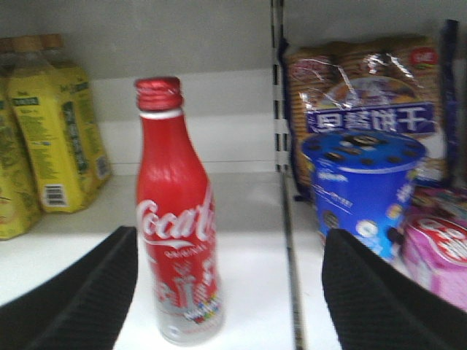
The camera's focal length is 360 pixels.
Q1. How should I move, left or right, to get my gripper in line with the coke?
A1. left

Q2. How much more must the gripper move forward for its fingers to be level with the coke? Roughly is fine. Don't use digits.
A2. ten centimetres

